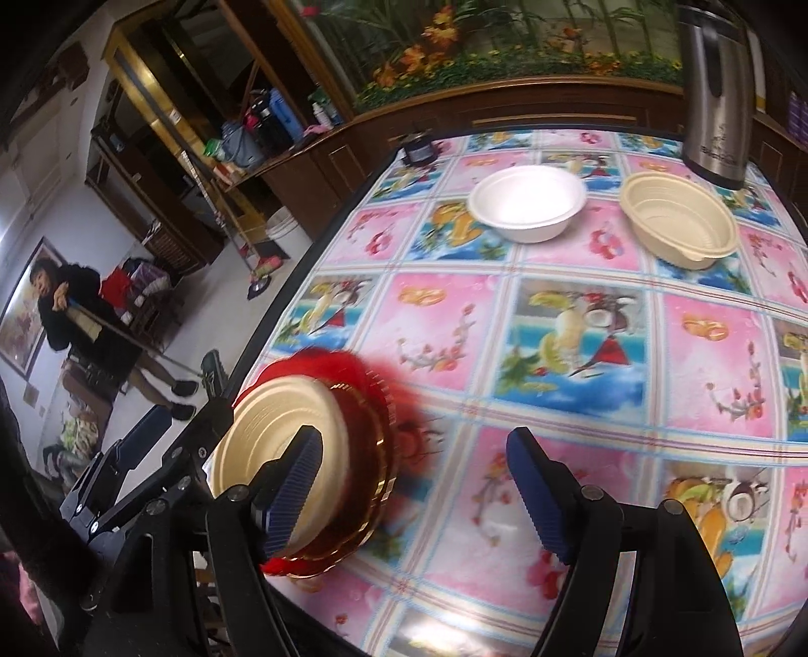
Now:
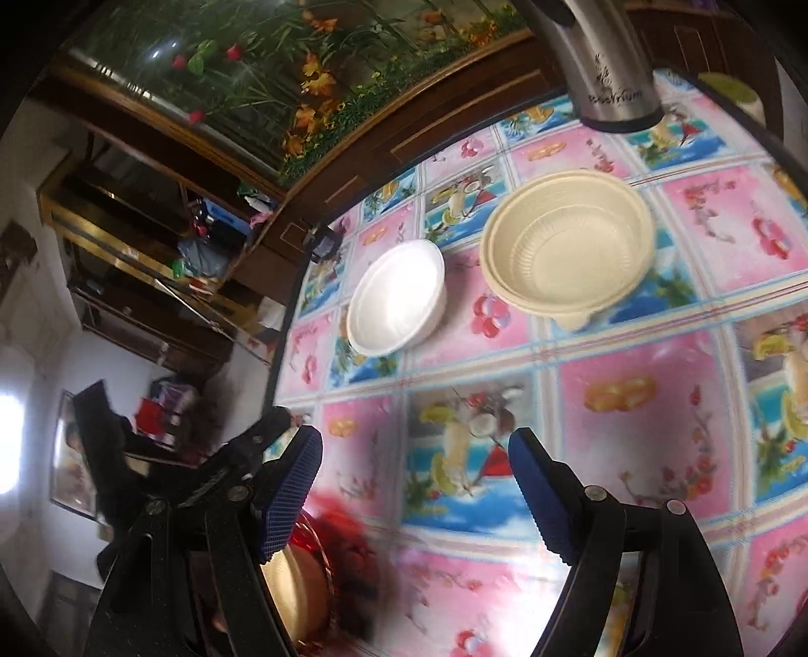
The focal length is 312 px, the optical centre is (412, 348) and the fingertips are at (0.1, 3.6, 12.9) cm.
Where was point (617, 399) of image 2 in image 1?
[704, 330]
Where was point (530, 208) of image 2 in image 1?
[652, 189]
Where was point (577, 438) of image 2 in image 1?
[677, 348]
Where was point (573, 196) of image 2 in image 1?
[682, 198]
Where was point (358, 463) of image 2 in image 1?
[438, 331]
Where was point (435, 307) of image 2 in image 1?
[568, 218]
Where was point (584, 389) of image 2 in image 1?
[681, 315]
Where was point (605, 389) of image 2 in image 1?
[696, 320]
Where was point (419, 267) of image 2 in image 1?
[550, 188]
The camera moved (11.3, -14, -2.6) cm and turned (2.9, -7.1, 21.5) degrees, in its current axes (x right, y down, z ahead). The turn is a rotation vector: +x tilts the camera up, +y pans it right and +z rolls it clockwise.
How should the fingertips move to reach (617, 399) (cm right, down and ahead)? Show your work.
In image 1: (704, 330)
Lens distortion: too large to triangulate
Estimated depth ≈ 17.9 cm
Right of the camera ≈ 14.2 cm
Down from the camera ≈ 3.5 cm
From the fingertips = (right, down, depth) − fingertips = (14.2, 3.5, 17.9) − (0.1, 3.6, 12.9) = (14.1, -0.1, 5.0) cm
If I closed now, would that point be between the fingertips? no
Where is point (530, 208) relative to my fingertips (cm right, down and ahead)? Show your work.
In image 1: (652, 189)
Lens distortion: too large to triangulate
Estimated depth ≈ 25.1 cm
Right of the camera ≈ 10.8 cm
Down from the camera ≈ -12.8 cm
From the fingertips = (right, down, depth) − fingertips = (10.8, -12.8, 25.1) − (0.1, 3.6, 12.9) = (10.7, -16.4, 12.2) cm
If I closed now, would that point be between the fingertips? no
